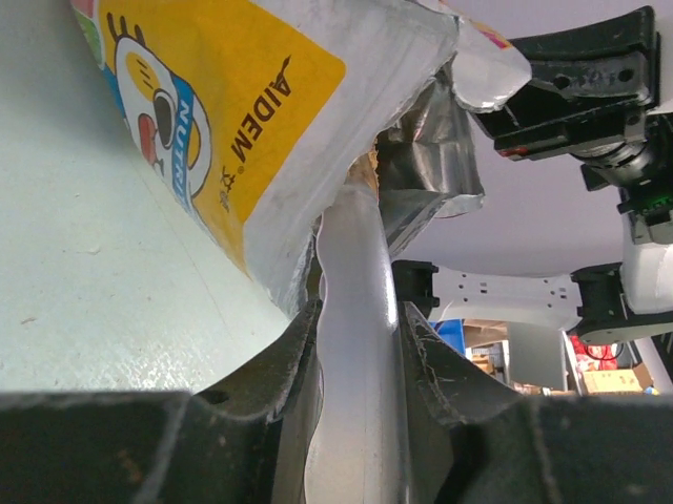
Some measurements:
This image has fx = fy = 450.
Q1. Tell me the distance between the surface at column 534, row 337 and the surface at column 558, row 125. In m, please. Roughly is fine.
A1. 0.97

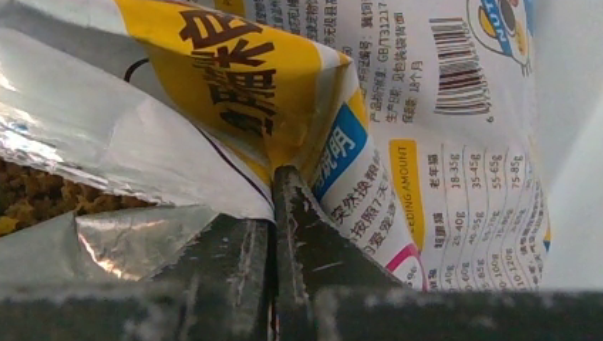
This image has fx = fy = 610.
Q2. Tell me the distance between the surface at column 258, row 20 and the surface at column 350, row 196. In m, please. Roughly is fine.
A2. 0.05

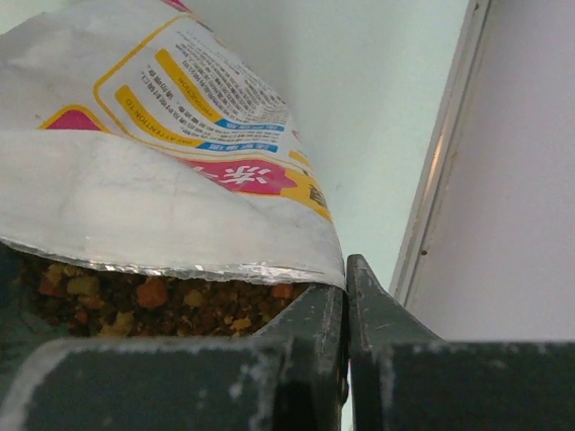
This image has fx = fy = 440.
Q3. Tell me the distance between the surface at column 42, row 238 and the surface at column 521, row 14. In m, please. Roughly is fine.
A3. 0.58

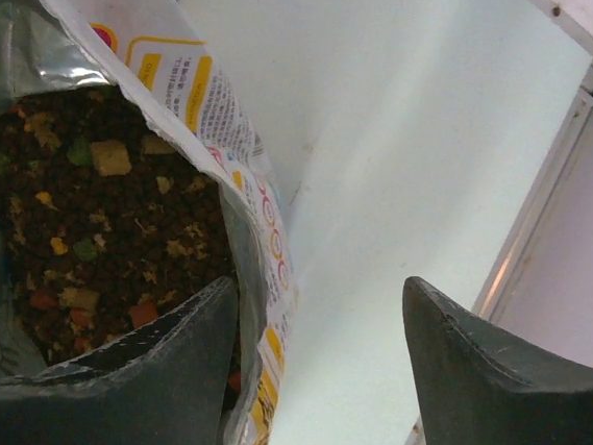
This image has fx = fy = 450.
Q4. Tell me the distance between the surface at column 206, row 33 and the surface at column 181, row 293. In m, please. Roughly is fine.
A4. 0.25

